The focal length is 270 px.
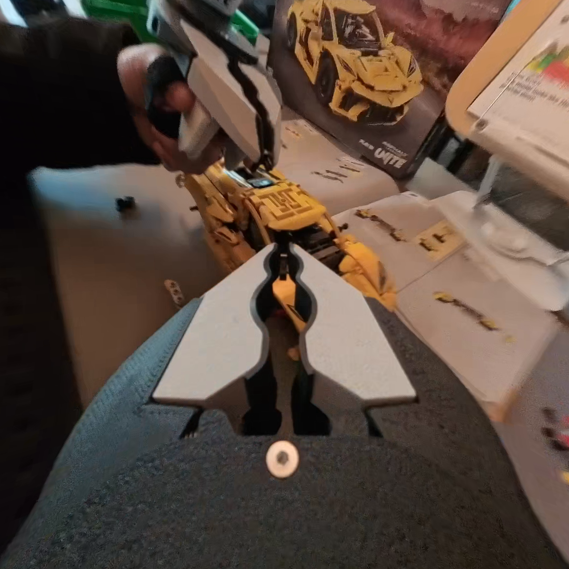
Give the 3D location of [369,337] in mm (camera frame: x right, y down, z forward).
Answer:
(25, 16, 80)

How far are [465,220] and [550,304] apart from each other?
0.161m

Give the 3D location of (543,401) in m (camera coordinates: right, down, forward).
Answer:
(0.246, 0.110, 0.257)

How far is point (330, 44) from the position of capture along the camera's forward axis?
0.443 meters

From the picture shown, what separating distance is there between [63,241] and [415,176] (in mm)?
538

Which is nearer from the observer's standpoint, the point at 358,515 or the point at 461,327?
the point at 358,515

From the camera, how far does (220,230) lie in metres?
0.249

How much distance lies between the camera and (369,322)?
86 mm

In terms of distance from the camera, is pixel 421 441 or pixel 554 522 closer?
pixel 421 441

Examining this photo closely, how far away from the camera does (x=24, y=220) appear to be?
244 mm

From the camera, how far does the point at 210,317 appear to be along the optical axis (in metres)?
0.088

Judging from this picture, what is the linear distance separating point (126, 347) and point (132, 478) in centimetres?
19.1

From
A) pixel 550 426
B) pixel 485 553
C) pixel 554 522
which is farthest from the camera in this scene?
pixel 550 426

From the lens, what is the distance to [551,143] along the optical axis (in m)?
0.275

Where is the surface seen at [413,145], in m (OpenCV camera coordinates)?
(0.208, -0.227, 0.423)

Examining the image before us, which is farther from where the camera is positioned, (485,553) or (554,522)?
(554,522)

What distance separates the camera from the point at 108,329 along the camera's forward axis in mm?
218

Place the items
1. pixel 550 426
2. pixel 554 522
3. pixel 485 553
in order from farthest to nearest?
pixel 550 426 → pixel 554 522 → pixel 485 553

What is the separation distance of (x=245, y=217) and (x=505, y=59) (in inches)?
14.02

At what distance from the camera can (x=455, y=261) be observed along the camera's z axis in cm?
35.0

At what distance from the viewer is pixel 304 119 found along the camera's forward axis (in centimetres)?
54.1

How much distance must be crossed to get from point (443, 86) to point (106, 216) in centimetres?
47.0
